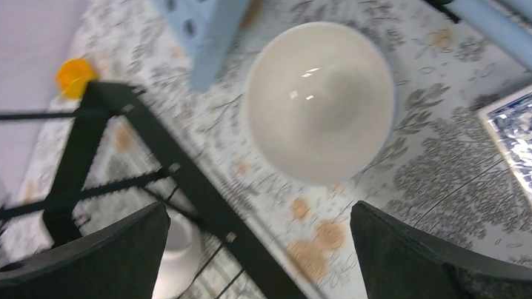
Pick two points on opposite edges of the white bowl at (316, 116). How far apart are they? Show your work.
True size ~ 12.2 cm
Edges: (271, 163), (369, 40)
Size in the image = sqrt((369 - 271)**2 + (163 - 40)**2) = 157 px
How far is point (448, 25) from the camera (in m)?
0.233
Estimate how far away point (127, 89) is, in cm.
39.4
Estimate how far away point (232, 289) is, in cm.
39.3
